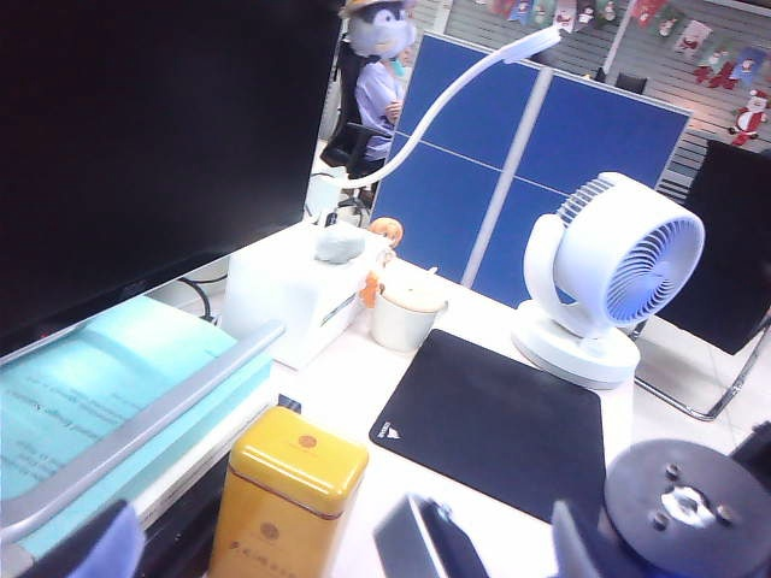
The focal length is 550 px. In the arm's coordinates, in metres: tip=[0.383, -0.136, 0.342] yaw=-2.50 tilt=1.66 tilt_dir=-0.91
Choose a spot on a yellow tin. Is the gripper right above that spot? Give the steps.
Yellow tin: pixel (293, 478)
Where the gripper would land: below the picture
Offset right in the picture ≈ -0.024 m
Offset up in the picture ≈ 0.200 m
Picture right, in the arm's axes = (cos(yaw), sin(yaw)) = (cos(-2.50), sin(-2.50)) = (-0.801, -0.598)
Picture up, in the arm's axes = (-sin(yaw), cos(yaw)) = (0.598, -0.801)
Move = offset right × picture right + offset up × picture up = -0.024 × (-0.801, -0.598) + 0.200 × (0.598, -0.801) = (0.139, -0.146) m
Target = tip + move = (0.383, -0.136) + (0.139, -0.146) = (0.522, -0.282) m
Length of the move = √(0.139² + (-0.146)²) = 0.202 m
Lined up (within 0.02 m)? 0.202 ≥ 0.02, so no
